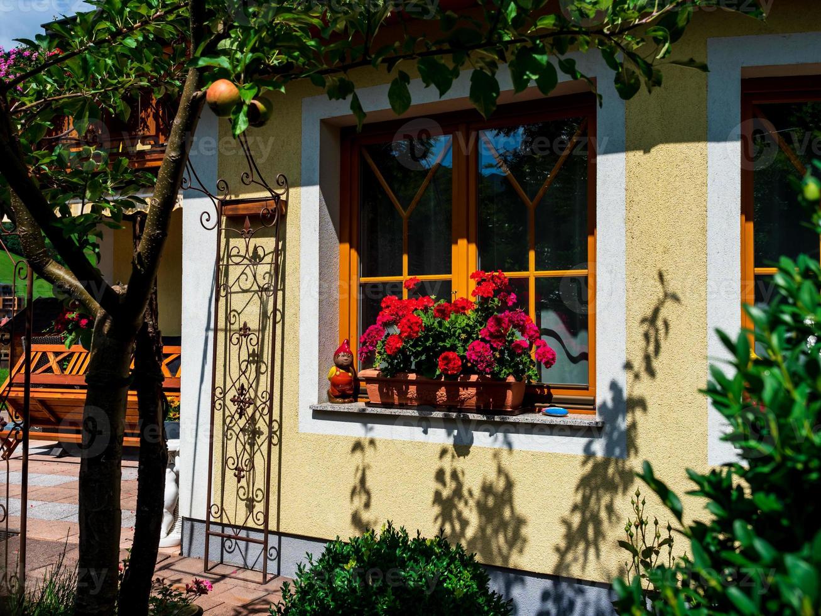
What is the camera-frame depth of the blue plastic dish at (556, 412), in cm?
395.7
